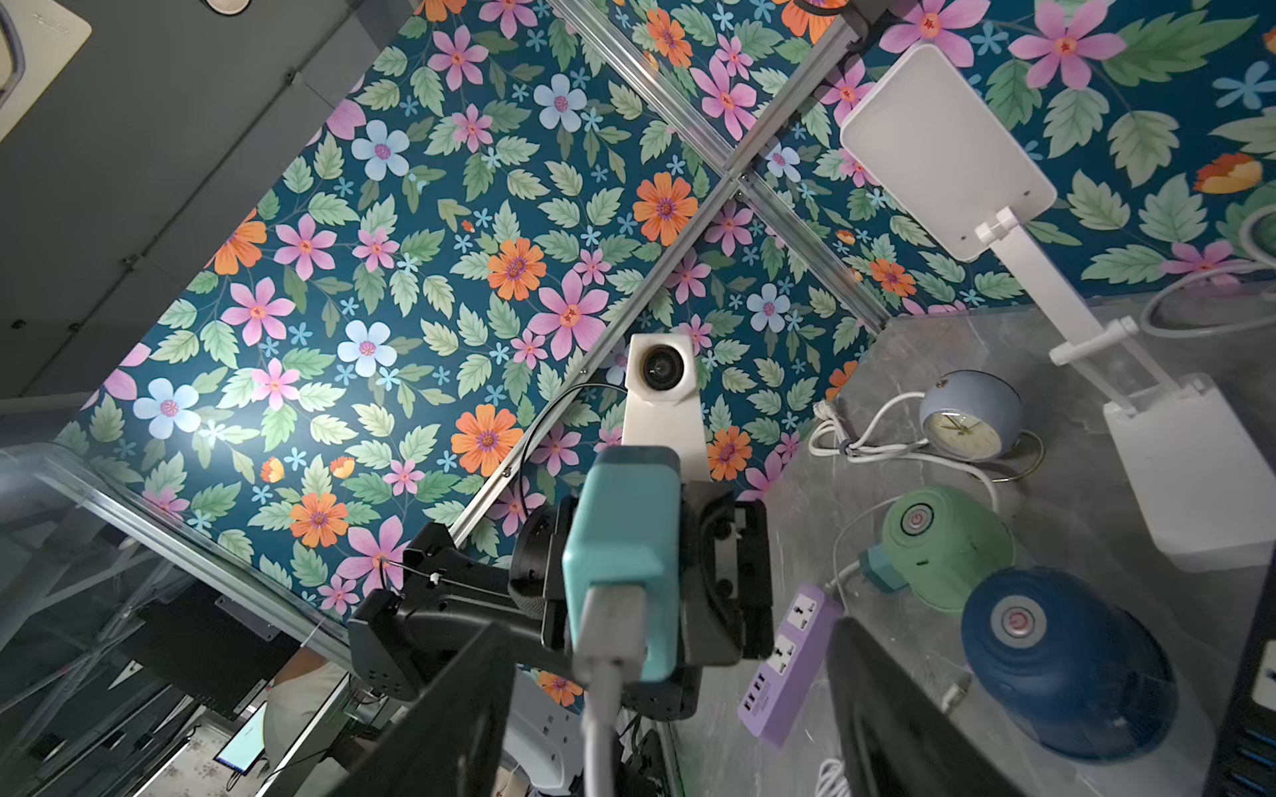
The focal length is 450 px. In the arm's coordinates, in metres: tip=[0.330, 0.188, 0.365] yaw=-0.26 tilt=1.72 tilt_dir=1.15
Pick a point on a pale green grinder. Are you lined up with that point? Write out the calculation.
Pale green grinder: at (947, 544)
Going straight down, the gripper lands: below the picture
Offset right in the picture ≈ 0.060 m
Offset up in the picture ≈ 0.222 m
Picture right, in the arm's axes = (cos(yaw), sin(yaw)) = (cos(-0.26), sin(-0.26)) = (0.966, -0.257)
Picture up, in the arm's axes = (-sin(yaw), cos(yaw)) = (0.257, 0.966)
Move = offset right · picture right + offset up · picture up = 0.060 · (0.966, -0.257) + 0.222 · (0.257, 0.966) = (0.115, 0.199) m
Goal = tip + move = (0.330, 0.188) + (0.115, 0.199) = (0.445, 0.387) m
Length of the move = √(0.115² + 0.199²) = 0.230 m
Lined up (within 0.02 m)? 0.230 ≥ 0.02, so no
